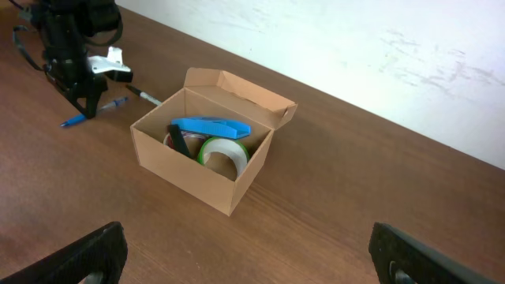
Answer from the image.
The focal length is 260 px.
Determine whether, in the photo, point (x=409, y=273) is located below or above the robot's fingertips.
In the photo, point (x=409, y=273) is below the robot's fingertips.
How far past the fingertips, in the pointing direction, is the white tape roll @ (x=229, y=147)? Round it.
The white tape roll @ (x=229, y=147): 34 cm.
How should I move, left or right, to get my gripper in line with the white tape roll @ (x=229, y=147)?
Looks like left.
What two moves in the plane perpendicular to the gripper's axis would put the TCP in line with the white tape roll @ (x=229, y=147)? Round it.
It's 4 cm left and 13 cm down.
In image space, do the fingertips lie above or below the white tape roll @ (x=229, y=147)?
The fingertips appear below the white tape roll @ (x=229, y=147) in the image.
